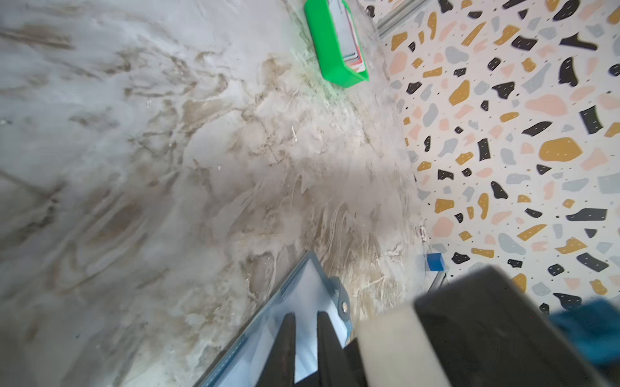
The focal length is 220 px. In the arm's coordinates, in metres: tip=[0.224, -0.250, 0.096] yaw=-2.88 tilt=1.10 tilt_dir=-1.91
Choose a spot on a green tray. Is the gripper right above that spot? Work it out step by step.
Green tray: at (330, 50)
Spot straight below the gripper: (213, 311)
Gap right in the picture ≈ 0.113 m
Gap up in the picture ≈ 0.320 m
Picture right, in the arm's axes = (cos(yaw), sin(yaw)) = (cos(-2.88), sin(-2.88)) = (-0.966, -0.259)
Picture up, in the arm's axes = (-sin(yaw), cos(yaw)) = (0.259, -0.966)
Move = gap right * picture right + gap up * picture up = 0.113 * (-0.966, -0.259) + 0.320 * (0.259, -0.966) = (-0.026, -0.338) m
New position = tip + move = (0.224, -0.250) + (-0.026, -0.338) = (0.198, -0.588) m
Distance to move = sqrt((-0.026)^2 + (-0.338)^2) = 0.339 m
Lined up (within 0.02 m)? 0.339 >= 0.02, so no
